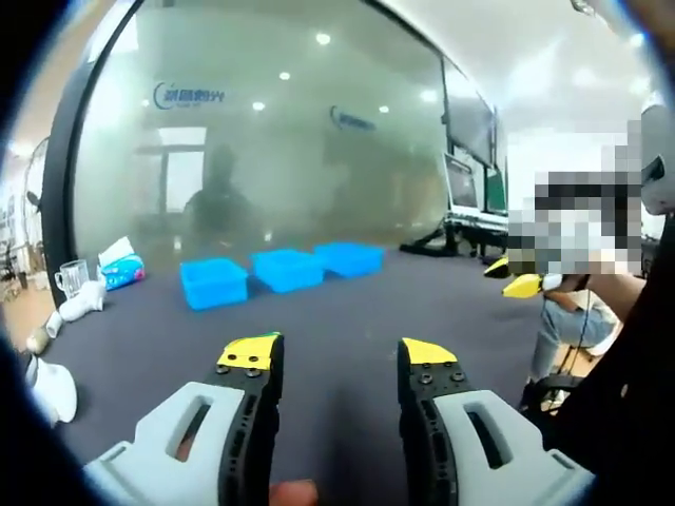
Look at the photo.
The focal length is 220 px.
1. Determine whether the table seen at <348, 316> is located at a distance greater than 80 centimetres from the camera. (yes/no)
No.
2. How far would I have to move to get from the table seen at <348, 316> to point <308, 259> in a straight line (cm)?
22.2 centimetres.
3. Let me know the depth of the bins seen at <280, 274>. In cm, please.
41.3 centimetres.
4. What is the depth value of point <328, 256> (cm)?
58.2 centimetres.
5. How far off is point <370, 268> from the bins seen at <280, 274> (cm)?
24.2 centimetres.
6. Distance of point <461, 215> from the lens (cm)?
73.3 centimetres.
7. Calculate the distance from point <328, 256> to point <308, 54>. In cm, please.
78.3 centimetres.
